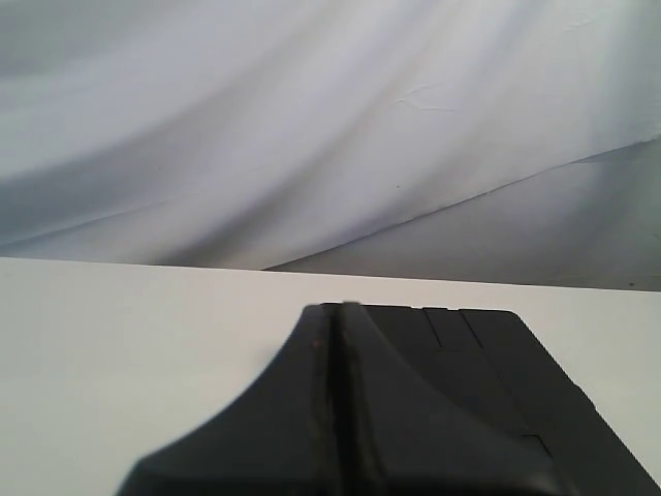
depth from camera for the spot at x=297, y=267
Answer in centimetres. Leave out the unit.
103.1

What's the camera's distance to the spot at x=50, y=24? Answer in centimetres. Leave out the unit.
84.6

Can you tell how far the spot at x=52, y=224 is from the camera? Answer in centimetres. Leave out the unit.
95.6

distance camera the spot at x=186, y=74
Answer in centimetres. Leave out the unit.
87.1

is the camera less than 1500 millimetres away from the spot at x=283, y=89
Yes

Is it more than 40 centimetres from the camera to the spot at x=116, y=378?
Yes

